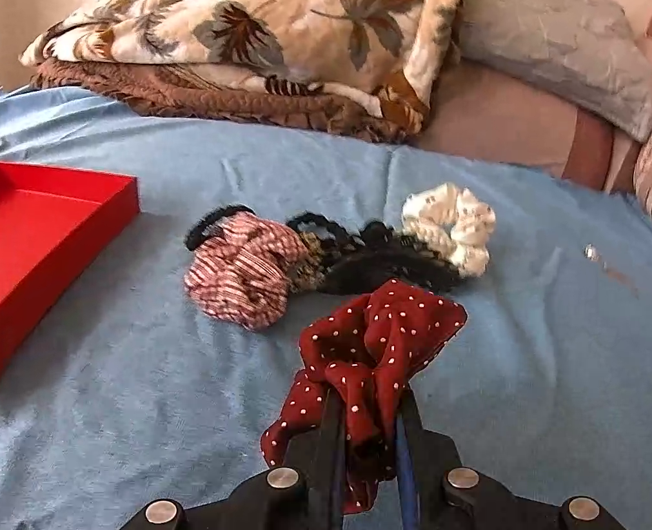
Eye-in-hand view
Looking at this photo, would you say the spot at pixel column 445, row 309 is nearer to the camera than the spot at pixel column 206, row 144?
yep
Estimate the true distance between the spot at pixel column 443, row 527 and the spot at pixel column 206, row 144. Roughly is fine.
50 centimeters
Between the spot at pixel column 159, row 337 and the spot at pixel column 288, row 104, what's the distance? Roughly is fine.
43 centimeters
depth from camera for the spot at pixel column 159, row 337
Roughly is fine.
23 centimeters
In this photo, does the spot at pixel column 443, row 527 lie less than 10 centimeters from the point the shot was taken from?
yep
